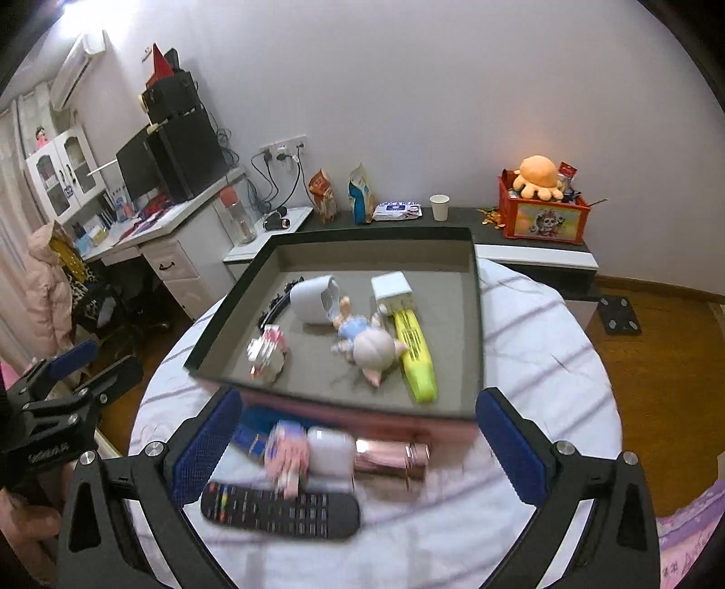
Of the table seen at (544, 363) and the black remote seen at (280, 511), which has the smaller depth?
the black remote

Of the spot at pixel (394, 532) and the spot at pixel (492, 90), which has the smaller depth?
the spot at pixel (394, 532)

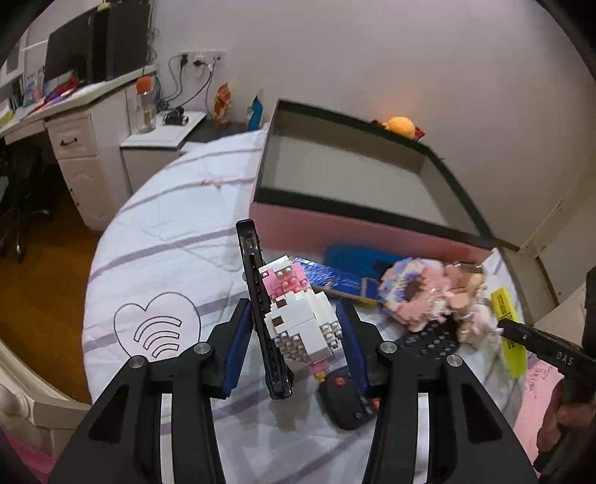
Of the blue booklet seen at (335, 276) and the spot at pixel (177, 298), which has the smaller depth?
the spot at pixel (177, 298)

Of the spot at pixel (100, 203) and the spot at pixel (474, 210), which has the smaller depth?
the spot at pixel (474, 210)

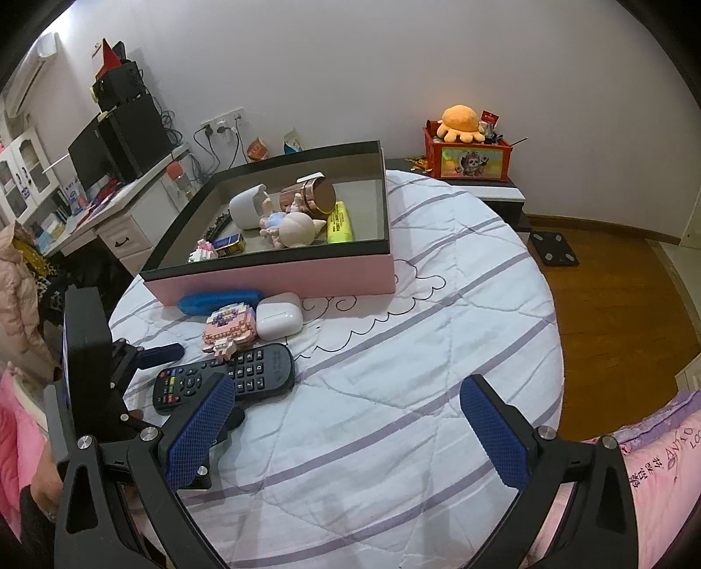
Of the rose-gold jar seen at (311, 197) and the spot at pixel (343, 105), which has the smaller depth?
the rose-gold jar seen at (311, 197)

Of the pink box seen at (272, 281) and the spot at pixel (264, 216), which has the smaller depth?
the pink box seen at (272, 281)

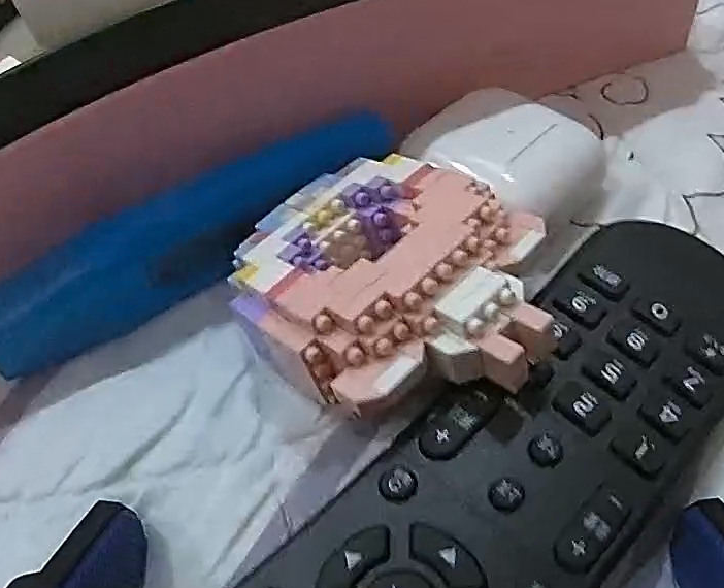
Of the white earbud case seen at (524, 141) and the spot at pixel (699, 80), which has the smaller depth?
the white earbud case seen at (524, 141)

